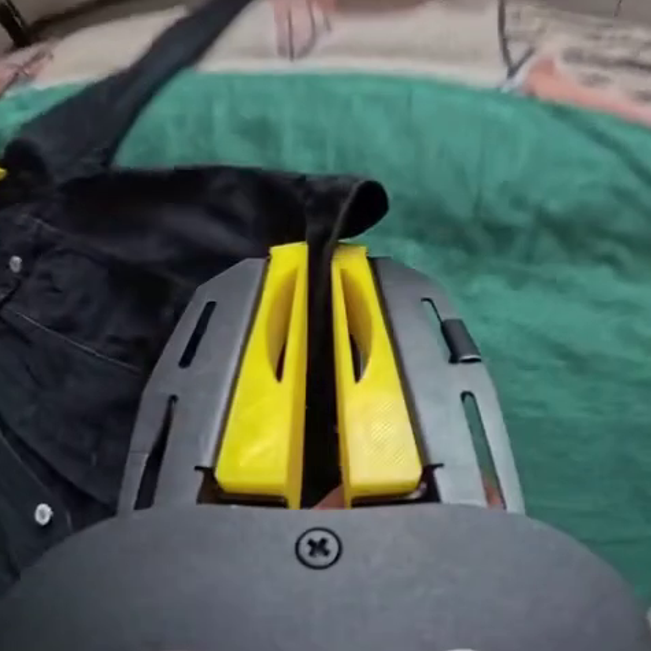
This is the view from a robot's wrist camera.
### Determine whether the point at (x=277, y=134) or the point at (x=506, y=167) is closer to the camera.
Should be the point at (x=506, y=167).

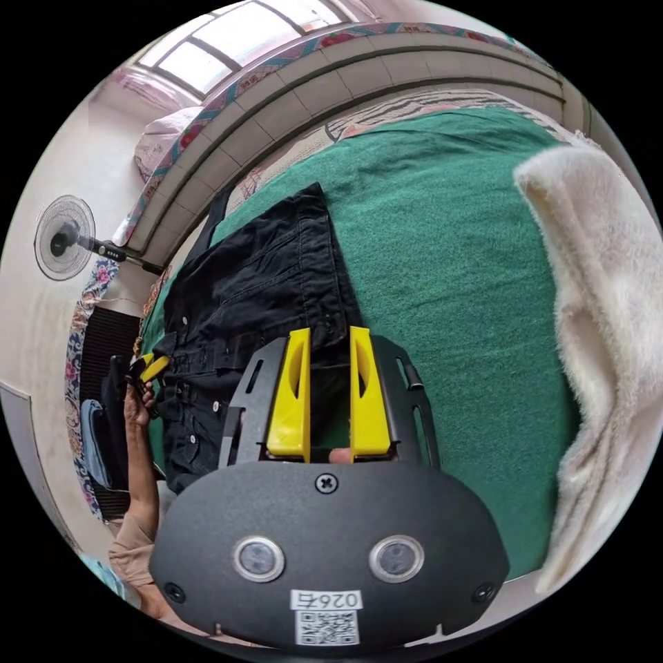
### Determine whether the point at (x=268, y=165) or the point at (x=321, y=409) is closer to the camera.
Should be the point at (x=321, y=409).

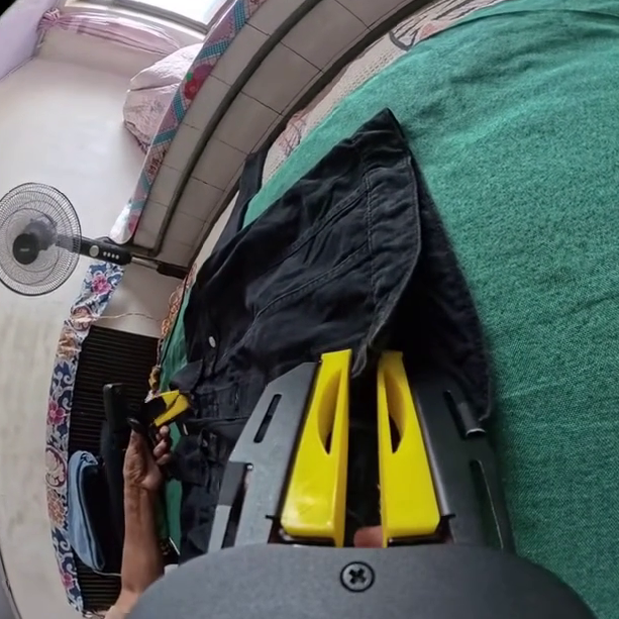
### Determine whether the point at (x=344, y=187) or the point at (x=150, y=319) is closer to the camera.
Should be the point at (x=344, y=187).

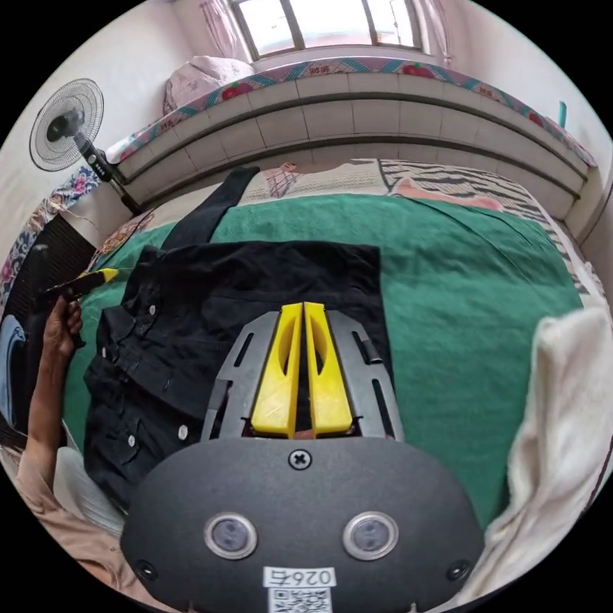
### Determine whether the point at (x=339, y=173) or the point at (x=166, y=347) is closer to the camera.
Should be the point at (x=166, y=347).

